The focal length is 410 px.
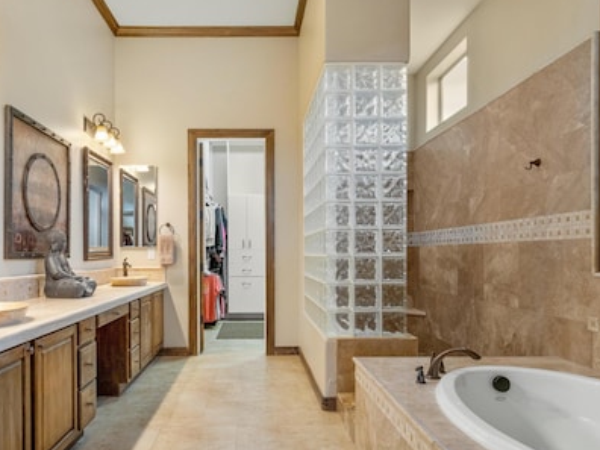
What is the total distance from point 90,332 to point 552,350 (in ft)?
8.22

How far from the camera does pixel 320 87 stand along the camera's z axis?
289cm

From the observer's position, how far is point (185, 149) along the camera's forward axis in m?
4.08

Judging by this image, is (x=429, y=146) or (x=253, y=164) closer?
(x=429, y=146)

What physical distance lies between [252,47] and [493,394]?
370 centimetres

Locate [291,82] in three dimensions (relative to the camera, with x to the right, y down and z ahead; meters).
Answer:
(-0.12, -1.41, 4.22)

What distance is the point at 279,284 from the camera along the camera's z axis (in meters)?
4.01

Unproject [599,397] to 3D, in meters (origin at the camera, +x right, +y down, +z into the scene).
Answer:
(1.21, 0.72, 1.77)

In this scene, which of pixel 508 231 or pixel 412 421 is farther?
pixel 508 231

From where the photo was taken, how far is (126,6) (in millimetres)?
3713

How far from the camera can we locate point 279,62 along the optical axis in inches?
166

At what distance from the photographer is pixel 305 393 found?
293cm

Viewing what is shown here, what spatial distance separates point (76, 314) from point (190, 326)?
2.12 meters

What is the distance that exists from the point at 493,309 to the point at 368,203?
3.53 ft

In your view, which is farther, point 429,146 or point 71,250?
point 429,146

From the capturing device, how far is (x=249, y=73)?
13.7 feet

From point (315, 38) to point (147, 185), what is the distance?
2105 millimetres

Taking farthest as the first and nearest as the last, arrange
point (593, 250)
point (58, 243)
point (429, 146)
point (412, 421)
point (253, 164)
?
point (253, 164) → point (429, 146) → point (58, 243) → point (593, 250) → point (412, 421)

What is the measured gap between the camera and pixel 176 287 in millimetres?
3980

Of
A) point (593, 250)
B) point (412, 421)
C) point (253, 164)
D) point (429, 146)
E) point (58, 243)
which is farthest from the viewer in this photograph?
point (253, 164)

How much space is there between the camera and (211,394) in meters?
2.85

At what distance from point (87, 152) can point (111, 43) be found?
1416 millimetres

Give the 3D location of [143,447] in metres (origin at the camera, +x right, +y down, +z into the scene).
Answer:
(-0.85, 1.20, 2.02)
